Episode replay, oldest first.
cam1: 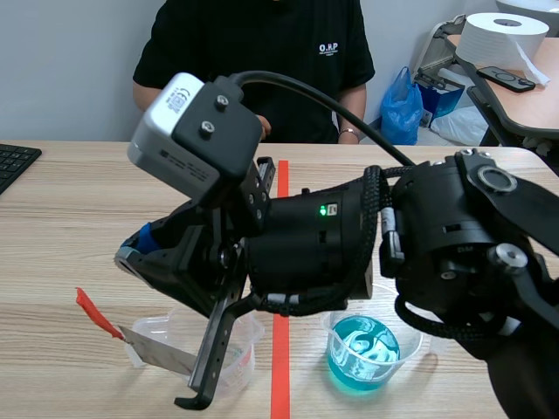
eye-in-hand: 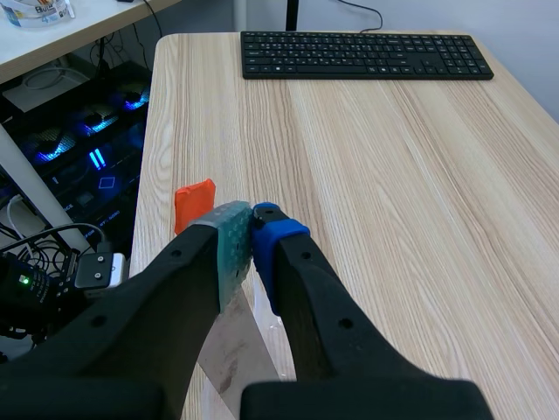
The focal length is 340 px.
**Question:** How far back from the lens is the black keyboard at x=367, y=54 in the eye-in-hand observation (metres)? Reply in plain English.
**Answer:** The depth is 0.558 metres.

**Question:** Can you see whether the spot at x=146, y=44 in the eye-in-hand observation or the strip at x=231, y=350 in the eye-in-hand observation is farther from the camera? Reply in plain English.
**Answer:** That would be the spot at x=146, y=44 in the eye-in-hand observation.

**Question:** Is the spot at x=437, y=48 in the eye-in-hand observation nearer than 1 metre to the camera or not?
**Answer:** Yes

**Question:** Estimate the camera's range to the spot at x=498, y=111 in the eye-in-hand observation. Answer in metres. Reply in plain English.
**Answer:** It's about 0.510 metres away.

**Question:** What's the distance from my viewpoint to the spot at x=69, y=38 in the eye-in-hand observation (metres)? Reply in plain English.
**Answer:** Its depth is about 0.556 metres.

